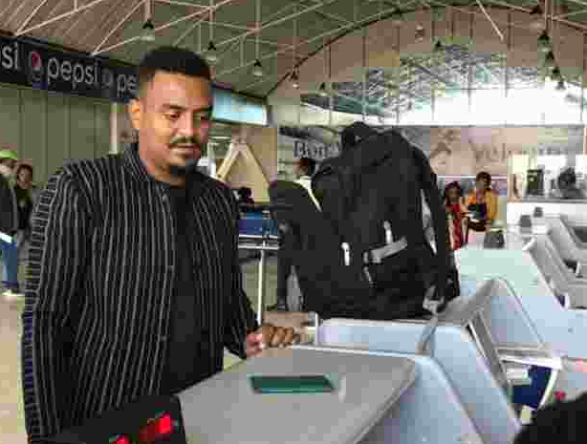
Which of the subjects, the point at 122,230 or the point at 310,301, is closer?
the point at 122,230

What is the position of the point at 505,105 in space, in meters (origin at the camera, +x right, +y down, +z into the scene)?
(6.49, -3.60, 26.01)

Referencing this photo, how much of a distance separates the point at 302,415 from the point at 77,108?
64.2 ft

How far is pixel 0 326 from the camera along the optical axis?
24.8 ft

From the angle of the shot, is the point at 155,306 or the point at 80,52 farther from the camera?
the point at 80,52

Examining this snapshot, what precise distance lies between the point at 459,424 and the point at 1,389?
417cm

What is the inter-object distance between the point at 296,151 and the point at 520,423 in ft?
89.9

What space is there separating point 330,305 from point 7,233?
7.32m

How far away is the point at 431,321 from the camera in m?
2.18

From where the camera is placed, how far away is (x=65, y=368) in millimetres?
1868

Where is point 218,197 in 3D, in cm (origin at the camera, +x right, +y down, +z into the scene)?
(-20, -7, 218)

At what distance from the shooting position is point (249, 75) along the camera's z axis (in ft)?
85.9

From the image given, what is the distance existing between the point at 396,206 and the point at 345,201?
0.20 metres

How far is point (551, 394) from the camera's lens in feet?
11.4

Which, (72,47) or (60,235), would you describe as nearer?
(60,235)

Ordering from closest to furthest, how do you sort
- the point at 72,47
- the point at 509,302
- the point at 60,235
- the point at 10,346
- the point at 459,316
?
the point at 60,235 < the point at 459,316 < the point at 509,302 < the point at 10,346 < the point at 72,47

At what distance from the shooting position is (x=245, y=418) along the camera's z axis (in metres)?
1.43

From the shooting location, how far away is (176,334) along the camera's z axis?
6.58 ft

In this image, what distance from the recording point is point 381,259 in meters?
2.98

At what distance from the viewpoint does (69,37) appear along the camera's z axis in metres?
18.3

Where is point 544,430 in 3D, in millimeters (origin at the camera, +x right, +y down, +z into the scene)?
(306, 255, 1045)

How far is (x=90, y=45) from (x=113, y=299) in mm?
18314

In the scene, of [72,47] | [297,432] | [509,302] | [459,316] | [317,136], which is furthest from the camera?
[317,136]
